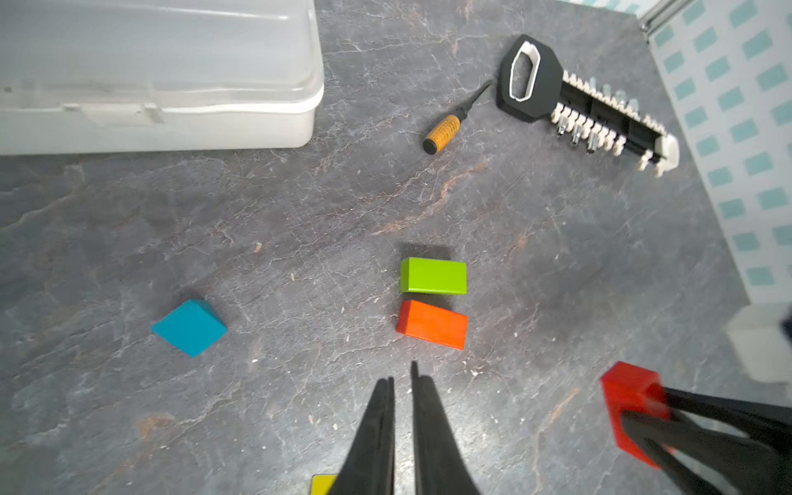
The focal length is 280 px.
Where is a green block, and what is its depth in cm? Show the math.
Location: (427, 275)
Endpoints: (432, 293), (434, 260)
Size in pixels = √((434 - 432)² + (293 - 260)²) = 33 px
Real size ≈ 3.0 cm
Distance from the camera = focal length · real size / size in pixels = 280 · 3.0 / 33 = 25.5 cm
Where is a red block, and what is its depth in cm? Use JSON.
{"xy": [438, 325], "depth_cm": 25.2}
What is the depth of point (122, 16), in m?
0.14
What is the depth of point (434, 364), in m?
0.27
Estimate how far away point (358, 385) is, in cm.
24.8
